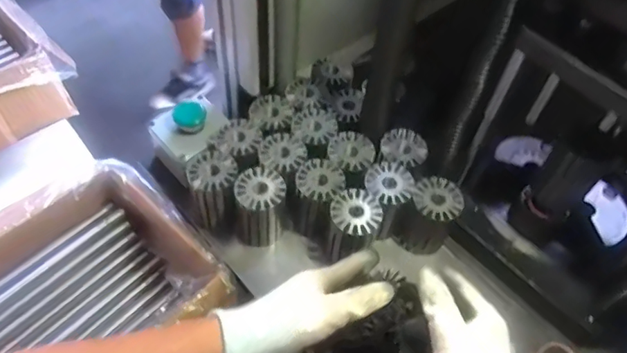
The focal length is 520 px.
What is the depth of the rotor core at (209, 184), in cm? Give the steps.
Edges: (201, 151), (217, 224)
Real size ≈ 8.4 cm
Size in pixels = sqrt((217 - 201)^2 + (224 - 151)^2) = 75 px
Distance from the camera = focal length * real size / size in pixels = 520 * 8.4 / 75 = 58.2 cm
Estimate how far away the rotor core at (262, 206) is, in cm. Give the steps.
Edges: (259, 165), (259, 247)
Real size ≈ 9.0 cm
Size in pixels = 247 - 165 = 82 px
Distance from the camera = focal length * real size / size in pixels = 520 * 9.0 / 82 = 57.1 cm
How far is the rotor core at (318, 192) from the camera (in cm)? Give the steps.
Edges: (341, 170), (298, 231)
Real size ≈ 8.5 cm
Size in pixels = sqrt((341 - 298)^2 + (231 - 170)^2) = 75 px
Distance from the camera = focal length * real size / size in pixels = 520 * 8.5 / 75 = 58.9 cm
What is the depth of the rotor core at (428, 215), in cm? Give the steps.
Edges: (449, 180), (408, 251)
Real size ≈ 9.1 cm
Size in pixels = sqrt((449 - 408)^2 + (251 - 180)^2) = 82 px
Distance from the camera = focal length * real size / size in pixels = 520 * 9.1 / 82 = 57.7 cm
